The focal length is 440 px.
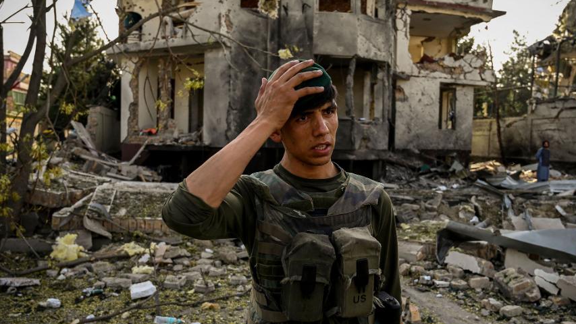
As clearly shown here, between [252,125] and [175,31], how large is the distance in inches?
488

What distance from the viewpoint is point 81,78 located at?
629 cm

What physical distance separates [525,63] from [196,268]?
32281 millimetres

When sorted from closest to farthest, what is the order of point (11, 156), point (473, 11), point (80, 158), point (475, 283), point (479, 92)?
point (475, 283) → point (11, 156) → point (80, 158) → point (473, 11) → point (479, 92)

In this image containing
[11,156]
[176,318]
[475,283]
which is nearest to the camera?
[176,318]

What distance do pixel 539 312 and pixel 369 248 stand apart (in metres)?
3.92

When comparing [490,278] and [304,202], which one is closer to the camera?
[304,202]

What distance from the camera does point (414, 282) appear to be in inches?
208

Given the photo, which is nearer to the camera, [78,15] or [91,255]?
[78,15]

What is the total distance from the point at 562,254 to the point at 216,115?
894cm

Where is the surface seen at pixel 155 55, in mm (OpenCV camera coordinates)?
(-3963, -3202, 13674)

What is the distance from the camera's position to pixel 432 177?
14456mm

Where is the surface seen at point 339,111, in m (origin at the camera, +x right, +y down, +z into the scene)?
(1.62, -1.57, 13.80)

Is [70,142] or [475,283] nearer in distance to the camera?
[475,283]

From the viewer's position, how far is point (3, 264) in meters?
5.40

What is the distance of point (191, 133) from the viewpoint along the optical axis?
14.0 meters

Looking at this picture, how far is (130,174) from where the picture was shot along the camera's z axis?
1139 centimetres

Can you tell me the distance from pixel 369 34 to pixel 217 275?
9.18m

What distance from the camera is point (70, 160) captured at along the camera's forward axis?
12451 mm

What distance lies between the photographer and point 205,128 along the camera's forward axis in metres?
12.3

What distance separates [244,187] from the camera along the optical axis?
159 cm

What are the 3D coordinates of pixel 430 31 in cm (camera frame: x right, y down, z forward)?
(621, -569, 1899)

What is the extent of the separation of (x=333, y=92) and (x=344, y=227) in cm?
48
